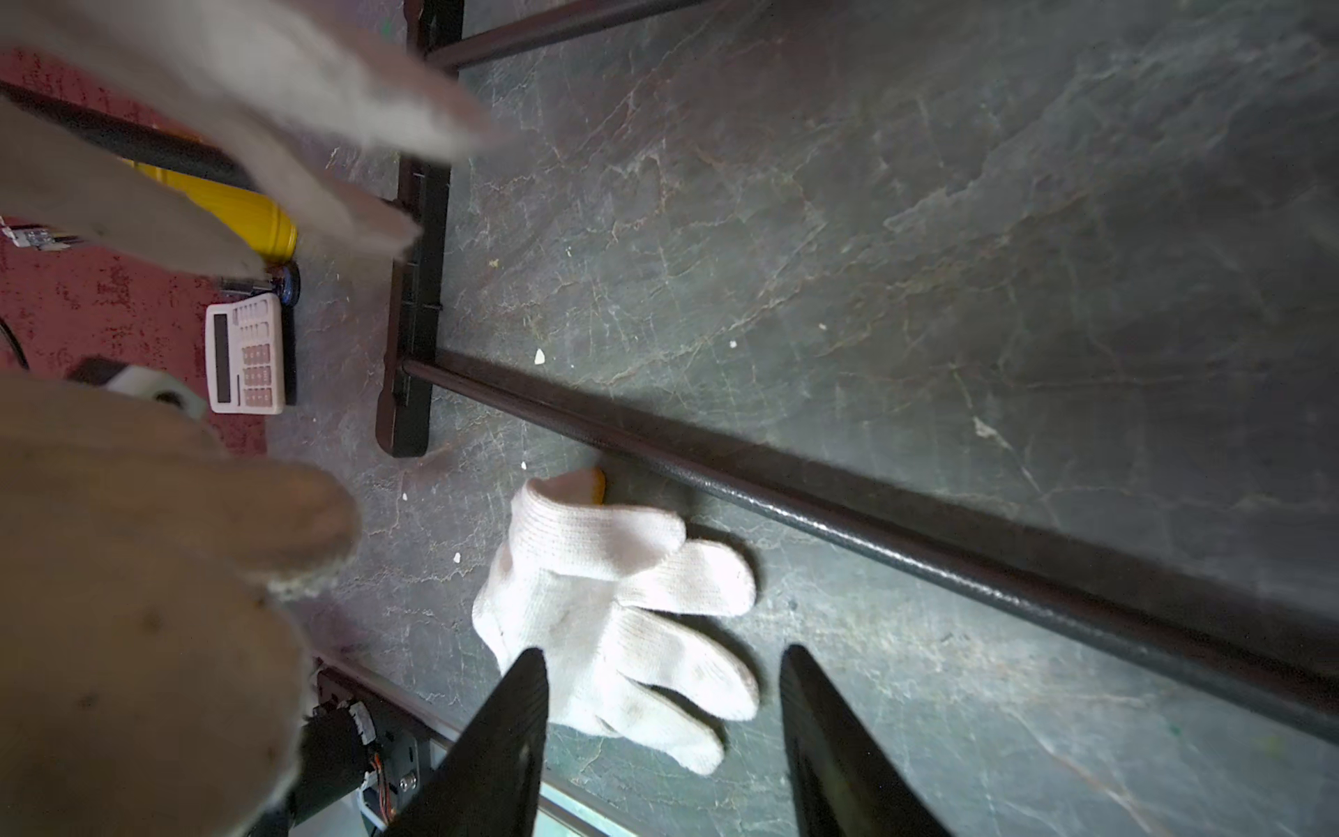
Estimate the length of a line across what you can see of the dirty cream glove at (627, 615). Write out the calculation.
Real span ≈ 11.3 cm
Edges: (492, 564), (731, 654)
Apparent span = √((731 − 492)² + (654 − 564)²) = 255 px
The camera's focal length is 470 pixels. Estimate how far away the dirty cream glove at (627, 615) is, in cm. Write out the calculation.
Depth = focal length × real span ÷ apparent span = 470 × 11.3 ÷ 255 = 20.8 cm
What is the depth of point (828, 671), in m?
0.18
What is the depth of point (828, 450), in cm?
17.9
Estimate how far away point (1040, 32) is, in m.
0.14
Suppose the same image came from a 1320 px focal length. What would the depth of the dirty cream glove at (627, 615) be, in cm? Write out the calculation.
Depth = focal length × real span ÷ apparent span = 1320 × 11.3 ÷ 255 = 58.5 cm
